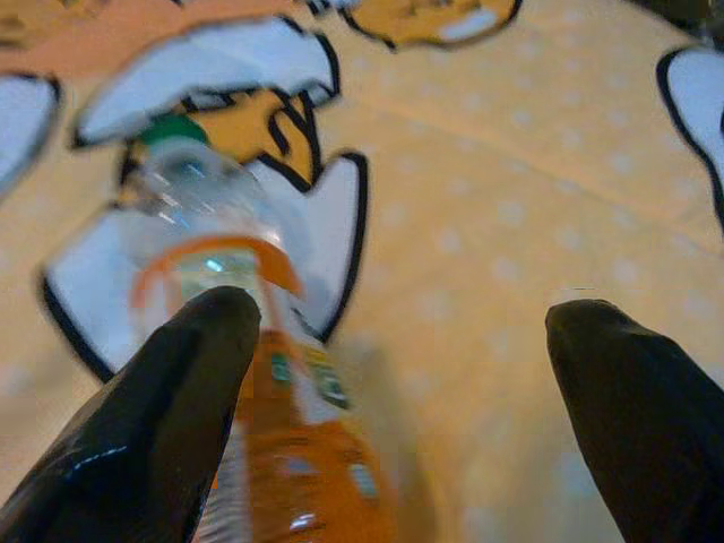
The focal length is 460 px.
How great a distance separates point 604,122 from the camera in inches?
8.00

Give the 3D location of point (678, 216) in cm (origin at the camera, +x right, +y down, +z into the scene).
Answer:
(11.9, -2.2, 17.4)

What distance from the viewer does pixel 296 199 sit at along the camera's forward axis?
0.183 metres

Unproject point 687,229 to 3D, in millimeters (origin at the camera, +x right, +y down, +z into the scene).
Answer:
(120, -17, 171)

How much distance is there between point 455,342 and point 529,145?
101 mm

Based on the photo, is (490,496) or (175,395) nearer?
(175,395)

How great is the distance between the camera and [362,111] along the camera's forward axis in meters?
0.213

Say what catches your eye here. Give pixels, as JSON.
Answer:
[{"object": "clear plastic bottle", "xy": [277, 390]}]

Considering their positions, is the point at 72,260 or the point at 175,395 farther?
the point at 72,260

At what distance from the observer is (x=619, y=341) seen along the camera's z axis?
77mm

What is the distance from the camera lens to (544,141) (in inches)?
7.81

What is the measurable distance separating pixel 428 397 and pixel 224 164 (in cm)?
10.8

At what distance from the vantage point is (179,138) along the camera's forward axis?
0.592 ft

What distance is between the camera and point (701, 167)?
18.7 cm

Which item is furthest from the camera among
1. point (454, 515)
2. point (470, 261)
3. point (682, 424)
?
point (470, 261)

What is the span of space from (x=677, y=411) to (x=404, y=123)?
171mm

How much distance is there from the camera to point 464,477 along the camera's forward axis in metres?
0.125

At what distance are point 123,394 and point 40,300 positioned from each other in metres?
0.125
